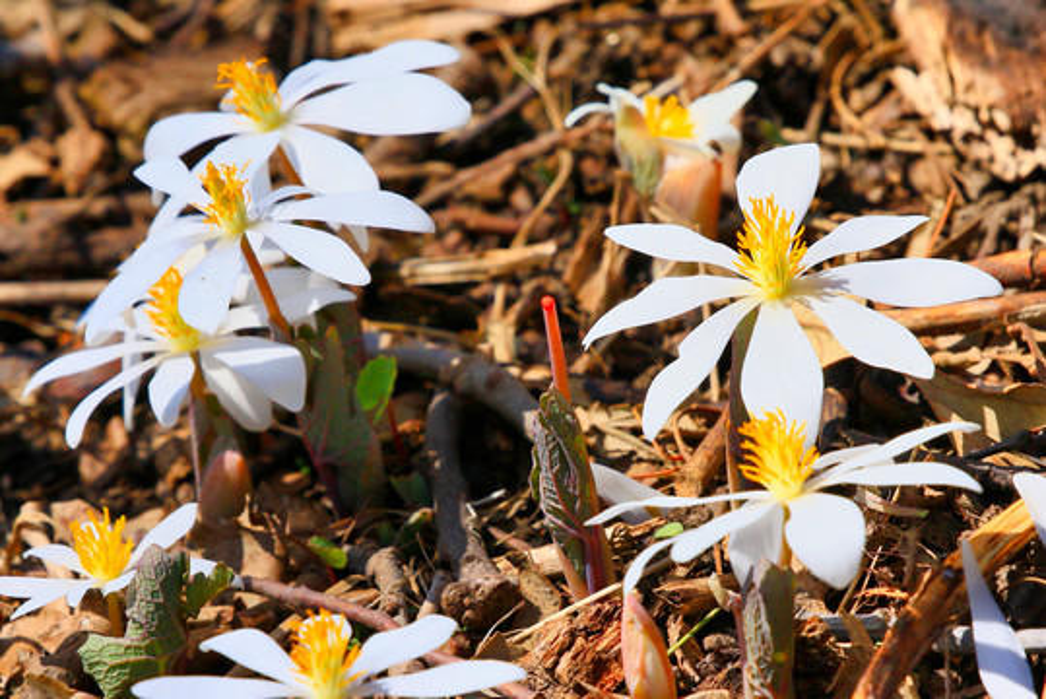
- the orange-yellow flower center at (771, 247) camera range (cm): 18.7
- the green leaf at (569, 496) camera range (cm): 19.1
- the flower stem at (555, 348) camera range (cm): 18.8
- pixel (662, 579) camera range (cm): 20.0
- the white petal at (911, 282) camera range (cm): 18.5
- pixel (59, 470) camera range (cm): 26.5
